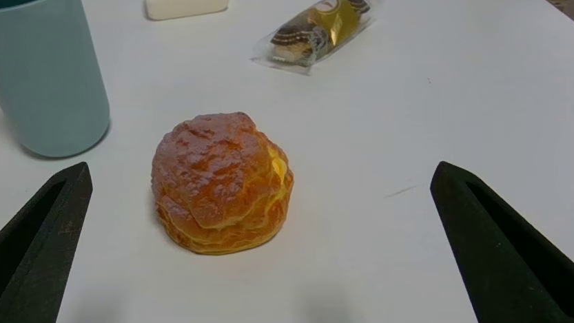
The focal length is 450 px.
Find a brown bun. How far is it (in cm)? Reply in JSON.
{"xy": [221, 182], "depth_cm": 20.6}
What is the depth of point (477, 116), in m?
0.314
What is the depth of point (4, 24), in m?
0.245
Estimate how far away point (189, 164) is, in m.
0.208
